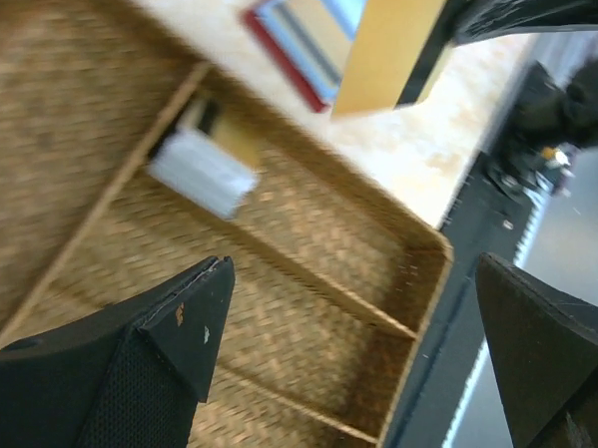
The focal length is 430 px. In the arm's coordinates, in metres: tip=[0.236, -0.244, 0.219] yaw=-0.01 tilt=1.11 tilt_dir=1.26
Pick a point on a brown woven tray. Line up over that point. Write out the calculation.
Brown woven tray: at (342, 262)
Going straight down, the gripper lands at: (211, 271)
Error right in the picture ≈ 0.117 m
Error up in the picture ≈ 0.009 m
Picture right, in the arm's axes = (cos(yaw), sin(yaw)) = (cos(-0.01), sin(-0.01)) = (1.000, -0.010)
Picture up, in the arm's axes = (-sin(yaw), cos(yaw)) = (0.010, 1.000)
Move = error right × picture right + error up × picture up = 0.117 × (1.000, -0.010) + 0.009 × (0.010, 1.000) = (0.117, 0.008) m
Goal = tip + move = (0.236, -0.244) + (0.117, 0.008) = (0.353, -0.236) m
Length of the move = √(0.117² + 0.008²) = 0.117 m
Lined up to begin with (within 0.02 m)? 0.117 ≥ 0.02, so no
